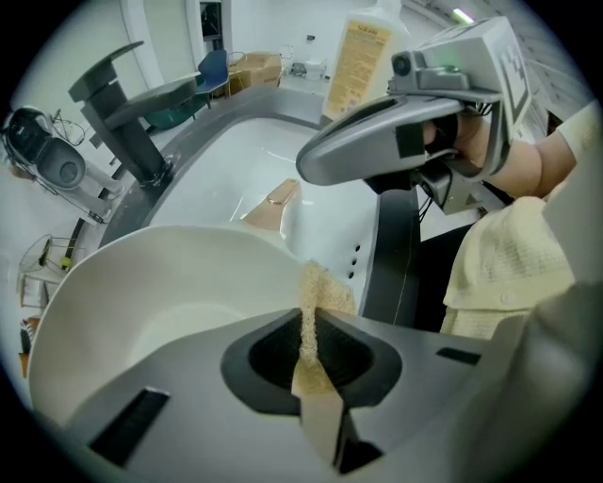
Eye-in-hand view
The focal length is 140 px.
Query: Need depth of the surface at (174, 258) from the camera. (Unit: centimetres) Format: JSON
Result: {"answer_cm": 14.2}
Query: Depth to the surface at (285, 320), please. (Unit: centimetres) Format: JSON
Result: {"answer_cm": 8.7}
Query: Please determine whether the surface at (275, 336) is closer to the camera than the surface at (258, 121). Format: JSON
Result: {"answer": true}
